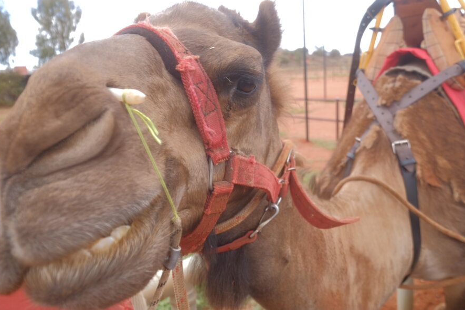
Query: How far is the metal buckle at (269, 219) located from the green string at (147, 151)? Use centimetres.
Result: 32.9cm
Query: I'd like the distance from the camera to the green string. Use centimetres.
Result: 54.3cm
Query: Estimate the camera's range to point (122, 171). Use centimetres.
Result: 51.9cm
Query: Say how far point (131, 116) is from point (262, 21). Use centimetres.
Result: 39.3cm
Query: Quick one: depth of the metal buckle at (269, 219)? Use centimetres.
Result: 78.4cm
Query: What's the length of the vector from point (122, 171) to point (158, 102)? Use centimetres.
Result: 12.3cm
